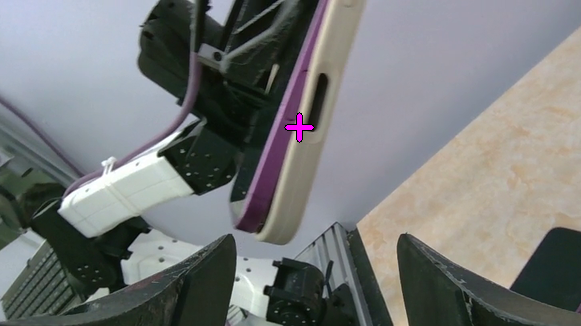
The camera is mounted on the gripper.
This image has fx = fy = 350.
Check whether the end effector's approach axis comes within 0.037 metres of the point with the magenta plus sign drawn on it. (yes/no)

no

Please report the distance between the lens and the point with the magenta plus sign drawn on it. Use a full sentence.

Looking through the camera, the point with the magenta plus sign drawn on it is about 0.11 metres away.

